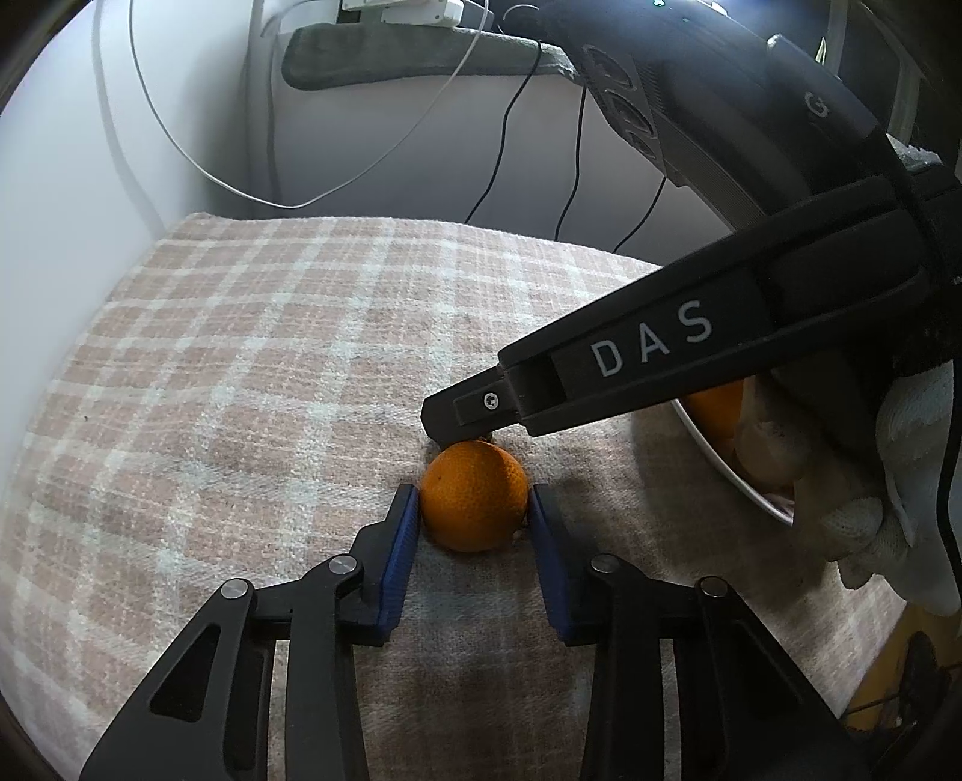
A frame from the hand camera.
Find the true width of the orange located at 472,496. Answer in cm.
Approx. 3 centimetres.
Tell me how far into the scene the pink checked cloth located at 241,361 sits, measured from the camera. Answer in cm.
Approx. 15 centimetres.
distance the pink checked cloth located at 241,361 and the orange located at 472,496
Answer in cm.
Approx. 13 centimetres.
depth from camera for the orange located at 472,496
Answer in cm.
Approx. 11 centimetres.
